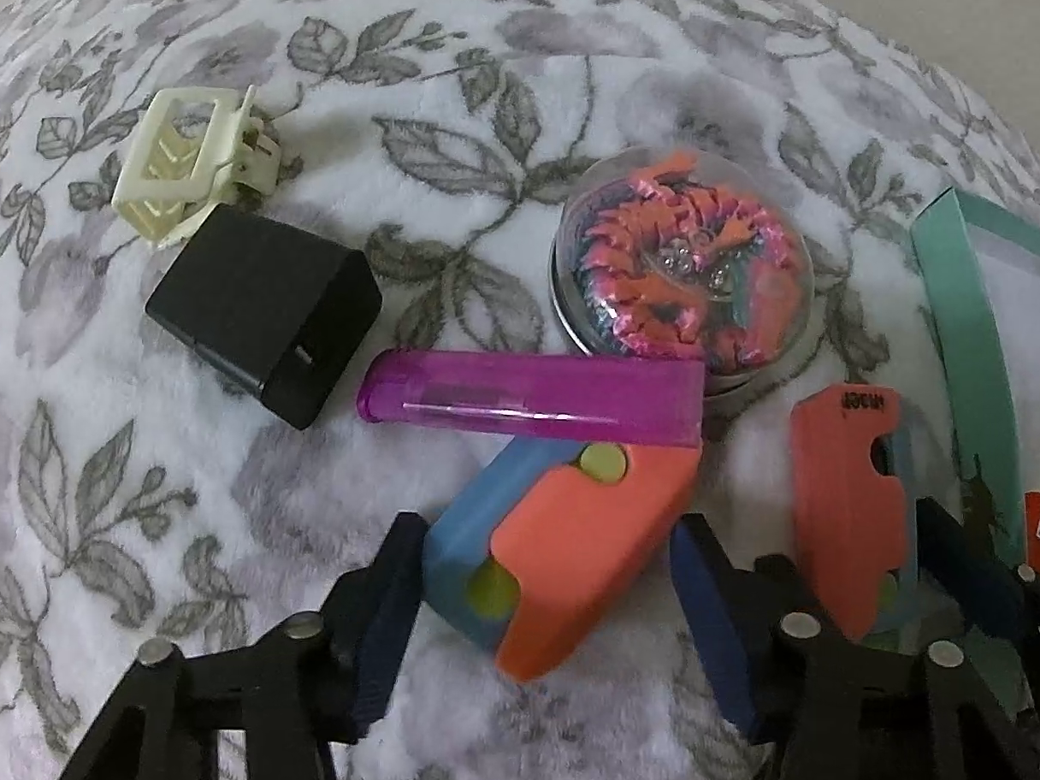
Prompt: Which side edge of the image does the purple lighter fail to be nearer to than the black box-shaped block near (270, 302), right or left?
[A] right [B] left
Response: B

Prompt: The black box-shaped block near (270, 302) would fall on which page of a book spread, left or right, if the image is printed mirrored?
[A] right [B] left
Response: A

